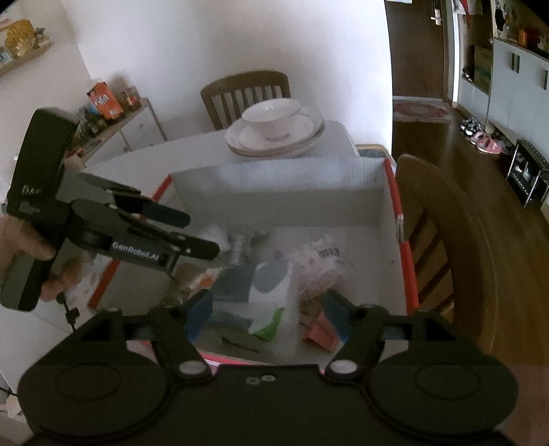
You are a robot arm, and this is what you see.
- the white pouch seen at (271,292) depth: 8 inches
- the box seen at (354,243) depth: 12 inches
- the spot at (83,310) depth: 13 inches
